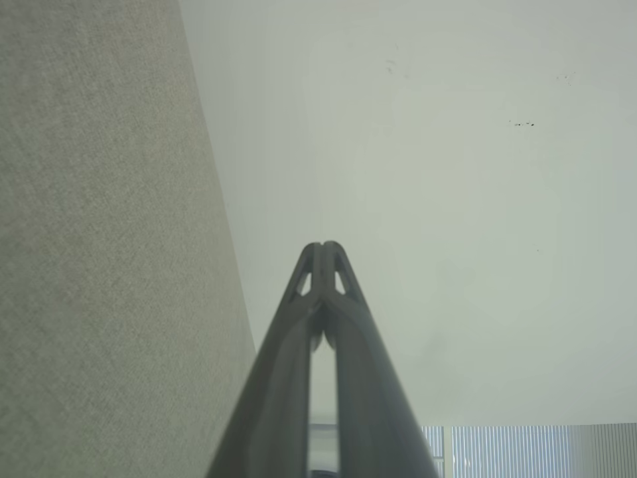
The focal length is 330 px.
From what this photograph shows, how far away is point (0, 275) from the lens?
139 mm

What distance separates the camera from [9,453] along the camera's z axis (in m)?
0.14

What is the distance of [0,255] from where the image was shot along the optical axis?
13.9cm

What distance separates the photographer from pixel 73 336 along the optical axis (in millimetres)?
176

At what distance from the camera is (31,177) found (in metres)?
0.15

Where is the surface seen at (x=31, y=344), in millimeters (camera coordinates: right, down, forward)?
(-133, 49, 152)

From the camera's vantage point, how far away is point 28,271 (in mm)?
151

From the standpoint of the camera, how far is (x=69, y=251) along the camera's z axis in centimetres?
17.4

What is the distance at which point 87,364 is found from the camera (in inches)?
7.31

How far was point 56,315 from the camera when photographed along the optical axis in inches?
6.52

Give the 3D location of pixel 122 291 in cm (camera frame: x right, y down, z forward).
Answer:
(-12.7, 3.4, 21.5)

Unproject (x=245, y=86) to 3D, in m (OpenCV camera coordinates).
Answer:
(-0.114, -0.240, 0.505)
